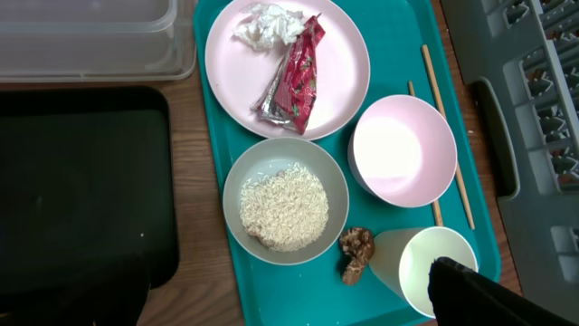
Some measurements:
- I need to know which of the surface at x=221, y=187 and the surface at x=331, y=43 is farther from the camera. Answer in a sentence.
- The farther one is the surface at x=331, y=43.
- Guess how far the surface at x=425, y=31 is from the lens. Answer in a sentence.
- The surface at x=425, y=31 sits about 38.5 cm away.
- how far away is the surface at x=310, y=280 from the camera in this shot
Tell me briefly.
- Maybe 31.5 cm.
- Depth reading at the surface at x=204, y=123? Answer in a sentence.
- The depth is 32.4 cm.
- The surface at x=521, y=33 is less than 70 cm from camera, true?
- Yes
